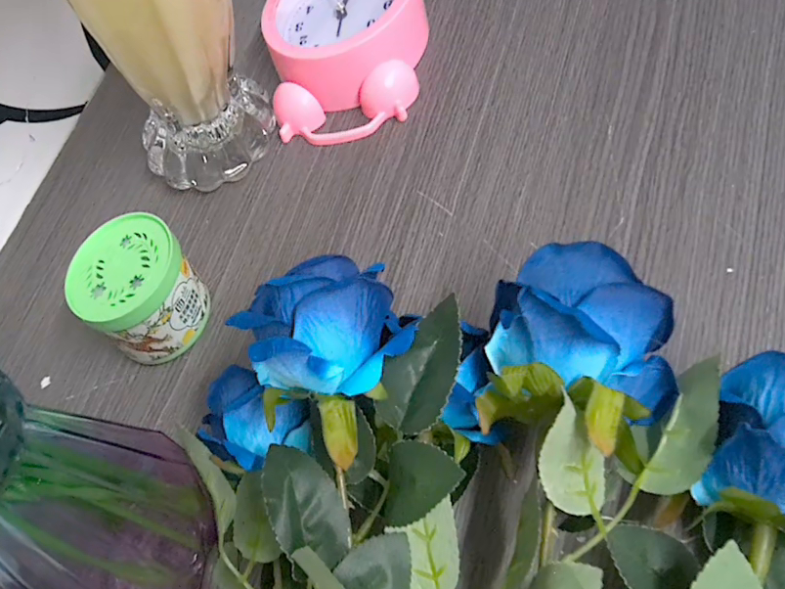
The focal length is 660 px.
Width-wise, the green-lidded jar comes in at 8.3 cm.
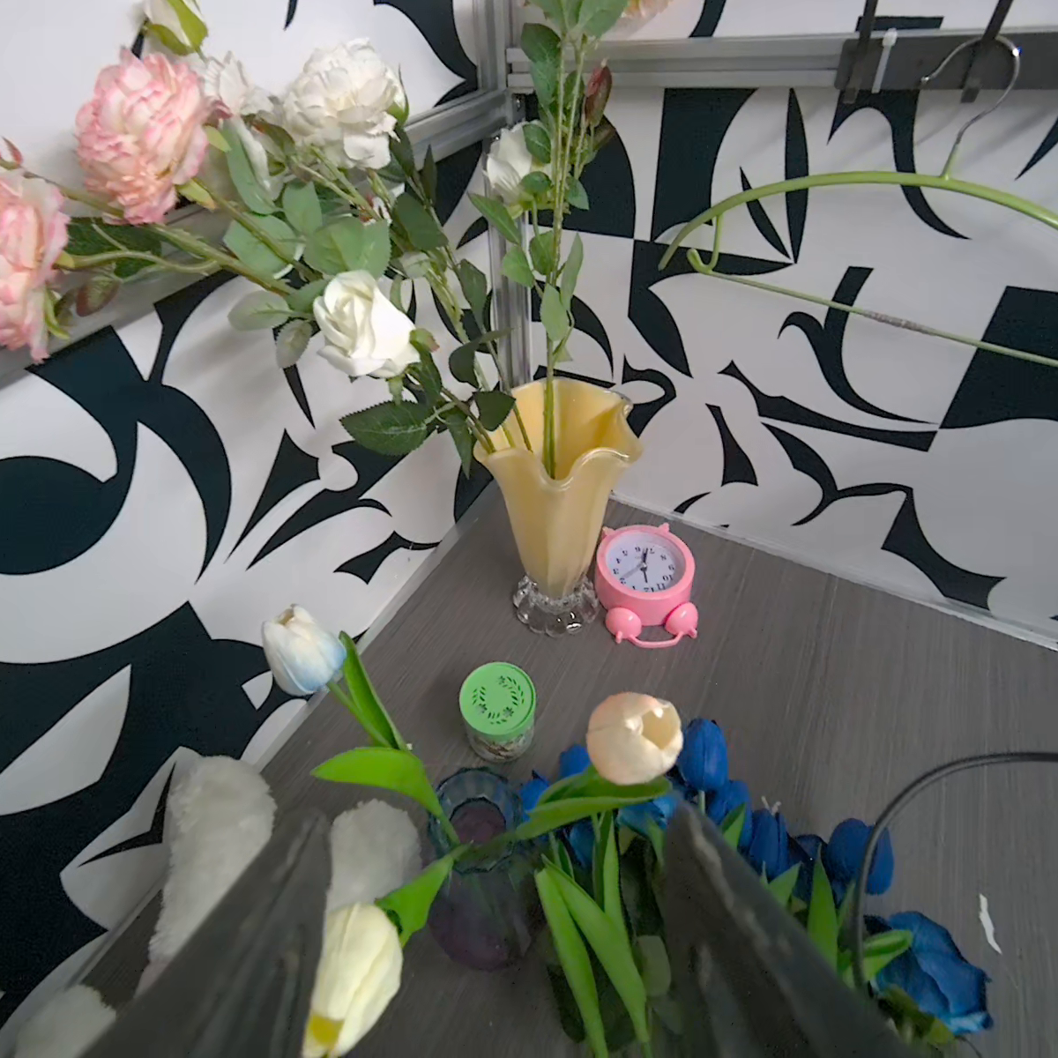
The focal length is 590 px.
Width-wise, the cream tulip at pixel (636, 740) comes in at 3.9 cm.
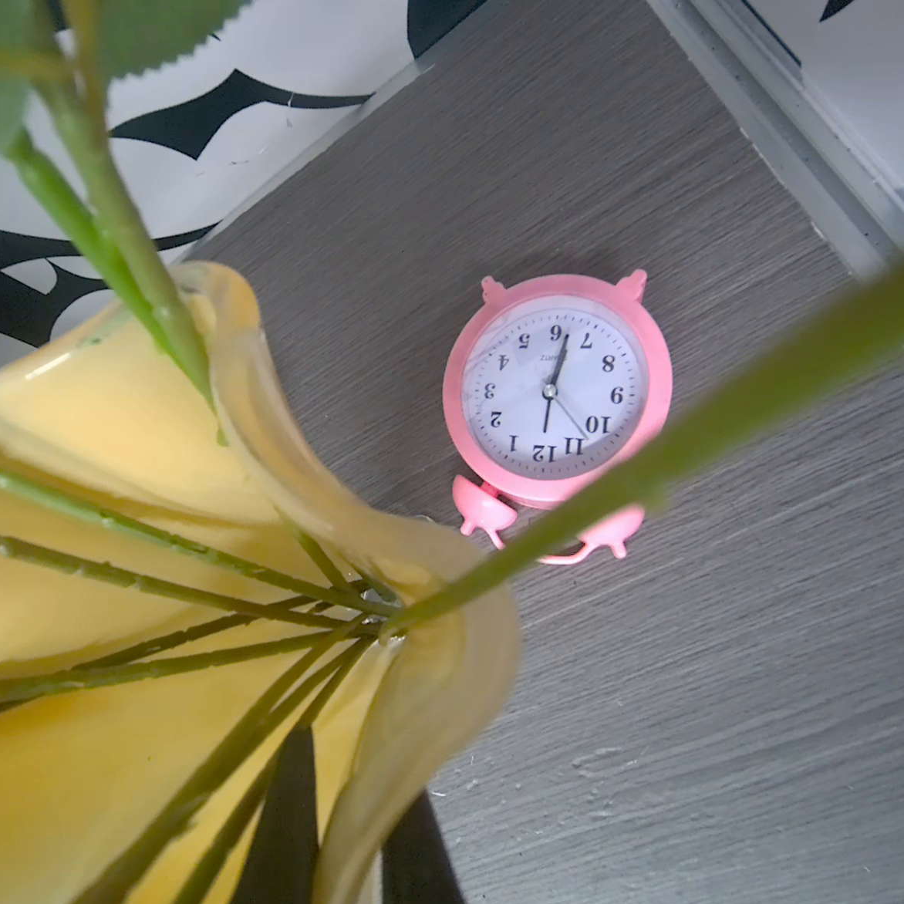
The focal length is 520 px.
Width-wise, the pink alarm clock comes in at 10.3 cm.
